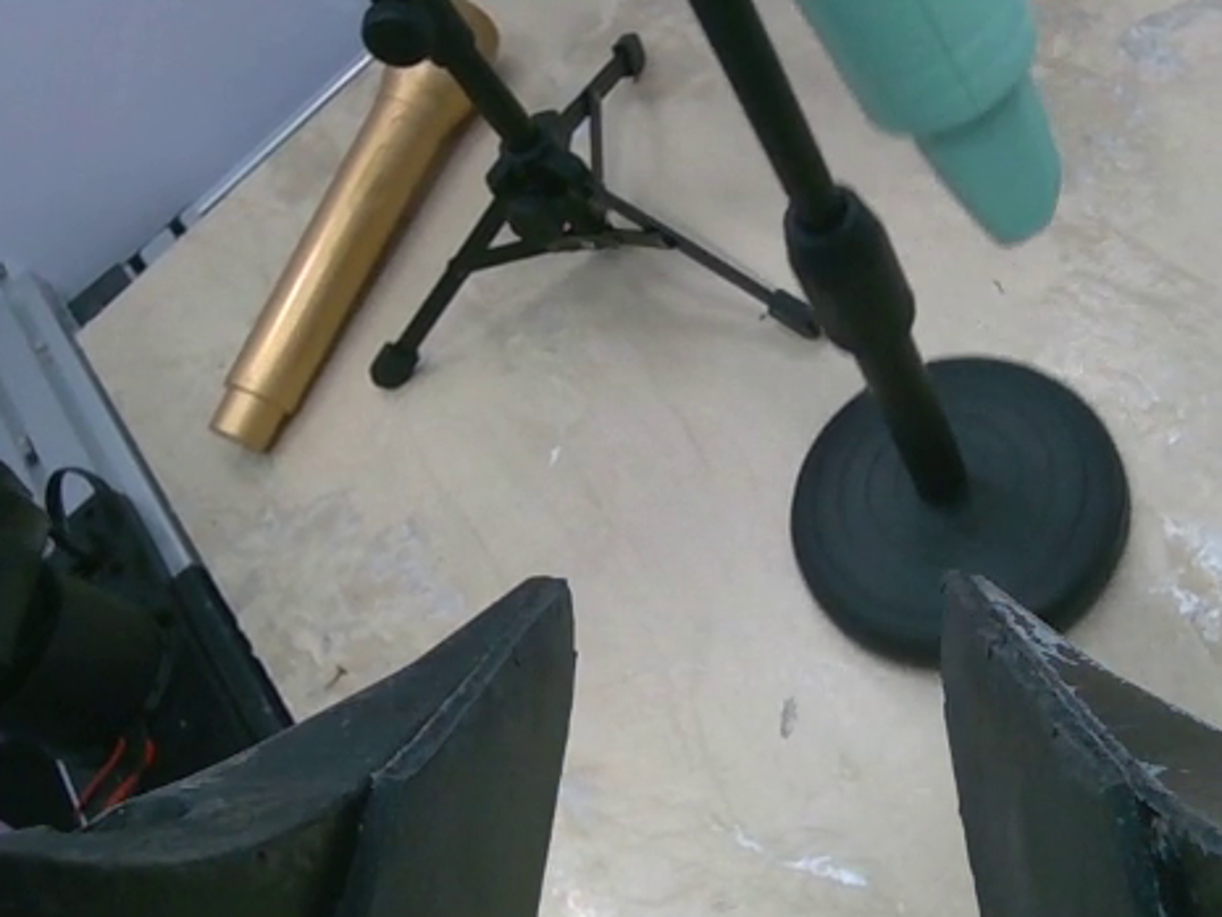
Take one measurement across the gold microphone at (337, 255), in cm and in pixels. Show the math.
True size: about 3.6 cm
Edge pixels: (303, 235), (375, 278)
Apparent size = sqrt((375 - 303)^2 + (278 - 235)^2) = 84 px
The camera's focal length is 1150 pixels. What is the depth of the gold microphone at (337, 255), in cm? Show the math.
Distance = focal length * true size / apparent size = 1150 * 3.6 / 84 = 49.3 cm
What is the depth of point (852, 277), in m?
0.259
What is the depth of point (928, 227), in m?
0.438
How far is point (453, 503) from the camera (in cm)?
45.8
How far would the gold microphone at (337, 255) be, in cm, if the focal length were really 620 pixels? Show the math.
Distance = focal length * true size / apparent size = 620 * 3.6 / 84 = 26.6 cm
